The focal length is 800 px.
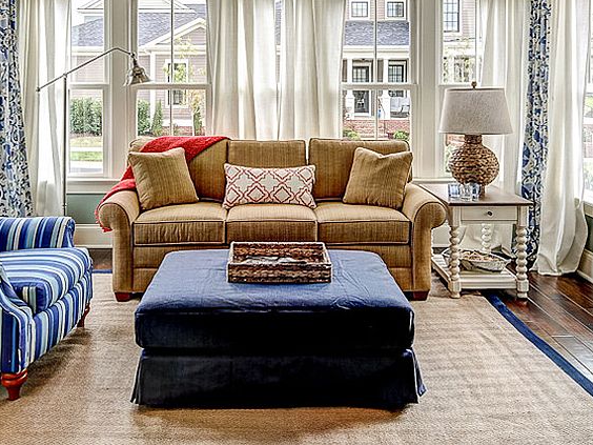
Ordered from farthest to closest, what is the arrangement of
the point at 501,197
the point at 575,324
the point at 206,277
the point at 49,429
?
the point at 501,197 → the point at 575,324 → the point at 206,277 → the point at 49,429

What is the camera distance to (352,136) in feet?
19.7

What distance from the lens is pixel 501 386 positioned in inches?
131

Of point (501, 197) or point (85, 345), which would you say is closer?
point (85, 345)

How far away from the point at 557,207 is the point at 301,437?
3.04 meters

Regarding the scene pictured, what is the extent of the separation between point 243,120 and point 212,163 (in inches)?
23.3

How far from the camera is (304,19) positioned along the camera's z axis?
5569 millimetres

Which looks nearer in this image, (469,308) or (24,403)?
(24,403)

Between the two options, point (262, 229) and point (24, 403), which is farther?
point (262, 229)

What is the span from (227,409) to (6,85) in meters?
3.30

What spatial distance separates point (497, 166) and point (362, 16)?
1.64m

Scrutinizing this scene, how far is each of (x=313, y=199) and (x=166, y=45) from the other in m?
1.72

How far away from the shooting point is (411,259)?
4.66 metres

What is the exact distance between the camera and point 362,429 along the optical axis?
2.88 meters

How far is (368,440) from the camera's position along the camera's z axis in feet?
9.19

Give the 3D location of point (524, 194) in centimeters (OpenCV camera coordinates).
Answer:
(158, -20, 559)

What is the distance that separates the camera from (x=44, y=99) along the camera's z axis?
5.64 meters

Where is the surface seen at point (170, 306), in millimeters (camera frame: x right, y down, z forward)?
(-473, 315, 3027)

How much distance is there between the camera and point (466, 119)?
4.79 m

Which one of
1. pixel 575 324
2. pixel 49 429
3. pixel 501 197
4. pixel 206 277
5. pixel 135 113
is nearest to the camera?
pixel 49 429

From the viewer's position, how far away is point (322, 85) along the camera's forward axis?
223 inches

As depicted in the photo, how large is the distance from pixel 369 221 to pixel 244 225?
72 centimetres

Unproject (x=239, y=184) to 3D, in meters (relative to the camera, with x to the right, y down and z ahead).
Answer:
(-0.36, -0.24, 5.04)
